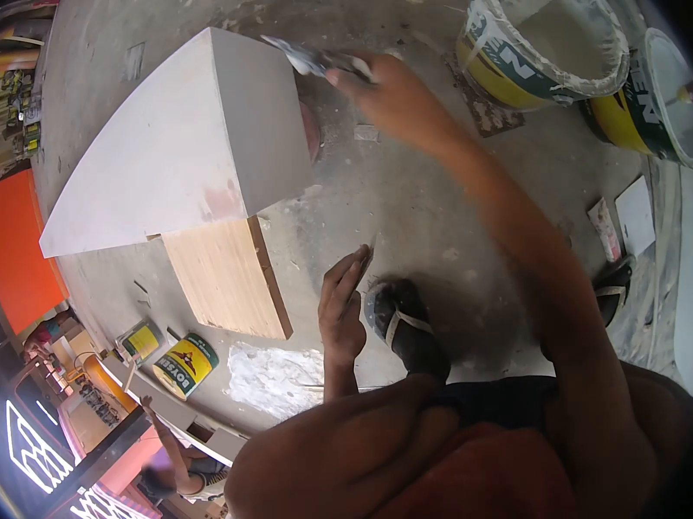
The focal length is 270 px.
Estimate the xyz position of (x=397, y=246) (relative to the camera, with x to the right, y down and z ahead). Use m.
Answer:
(0.086, -0.022, 0.440)

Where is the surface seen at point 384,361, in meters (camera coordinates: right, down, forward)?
(0.089, 0.230, 0.568)

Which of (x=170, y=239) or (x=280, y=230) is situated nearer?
(x=170, y=239)

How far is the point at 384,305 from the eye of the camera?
1.540 ft

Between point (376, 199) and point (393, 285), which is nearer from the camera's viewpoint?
point (376, 199)

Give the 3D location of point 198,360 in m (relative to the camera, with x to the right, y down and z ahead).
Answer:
(-0.484, 0.342, 0.735)

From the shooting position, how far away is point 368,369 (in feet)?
1.933

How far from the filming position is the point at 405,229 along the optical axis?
42.5cm

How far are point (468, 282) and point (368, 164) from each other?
0.855 ft

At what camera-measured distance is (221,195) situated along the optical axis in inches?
8.26

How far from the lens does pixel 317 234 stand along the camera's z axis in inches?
19.04

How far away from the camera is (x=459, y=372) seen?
501 millimetres

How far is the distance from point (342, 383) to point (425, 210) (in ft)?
0.943

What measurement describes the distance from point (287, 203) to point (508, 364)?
575mm

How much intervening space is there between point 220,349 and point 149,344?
437mm

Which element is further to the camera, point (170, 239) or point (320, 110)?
point (320, 110)

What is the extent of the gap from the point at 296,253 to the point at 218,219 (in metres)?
0.294

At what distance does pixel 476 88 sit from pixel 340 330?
1.232 feet

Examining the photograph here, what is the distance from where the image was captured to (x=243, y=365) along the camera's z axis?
2.609 feet

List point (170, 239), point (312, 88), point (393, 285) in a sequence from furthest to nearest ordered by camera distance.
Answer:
point (393, 285) → point (312, 88) → point (170, 239)

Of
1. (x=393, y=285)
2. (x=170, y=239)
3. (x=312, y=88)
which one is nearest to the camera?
(x=170, y=239)

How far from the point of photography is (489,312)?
0.441 meters

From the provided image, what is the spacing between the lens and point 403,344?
469mm
